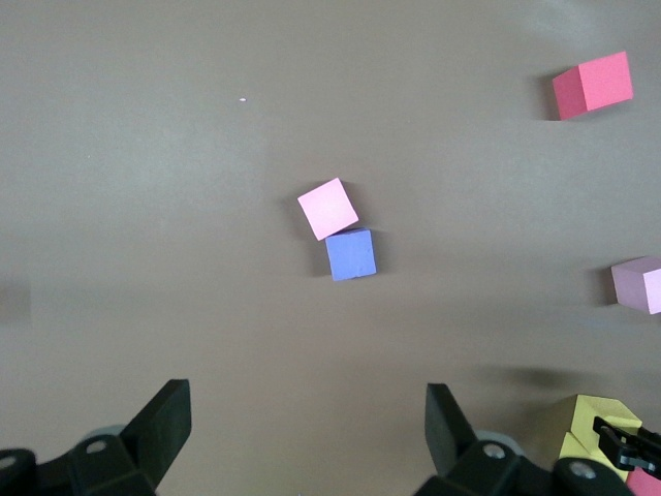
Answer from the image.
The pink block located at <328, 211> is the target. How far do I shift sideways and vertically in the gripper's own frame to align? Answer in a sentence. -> The sideways and vertical offset from the gripper's axis to the pink block located at <328, 211> is 0.1 in right and 3.3 in up.
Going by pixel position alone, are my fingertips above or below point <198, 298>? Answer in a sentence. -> In the image, the fingertips are below point <198, 298>.
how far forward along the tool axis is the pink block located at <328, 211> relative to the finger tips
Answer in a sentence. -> The pink block located at <328, 211> lies ahead of the gripper tips, along the gripper axis, by 14.4 in.
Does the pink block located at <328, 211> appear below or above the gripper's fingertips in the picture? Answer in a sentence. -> The pink block located at <328, 211> appears above the gripper's fingertips in the picture.
